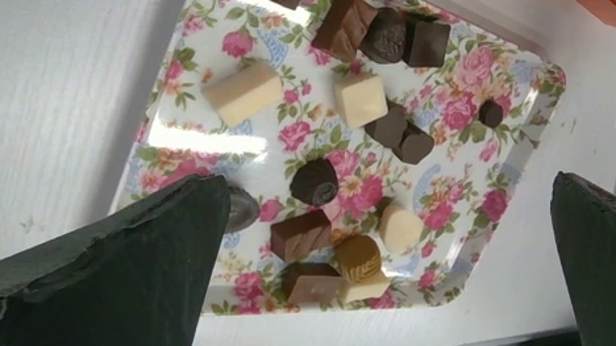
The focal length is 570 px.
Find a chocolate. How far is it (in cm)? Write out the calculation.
Position in the image: (348, 20)
Edges: (326, 16), (364, 35)
Span in the image = sqrt((364 - 326)^2 + (35 - 16)^2) = 42 px
Physical span: about 2.3 cm
Depth = focal length * physical span / span in the image = 570 * 2.3 / 42 = 31.2 cm
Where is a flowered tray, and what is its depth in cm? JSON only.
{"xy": [232, 33], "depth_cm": 28.4}
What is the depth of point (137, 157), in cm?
28.1
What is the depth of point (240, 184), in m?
0.32
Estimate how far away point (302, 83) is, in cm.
31.7
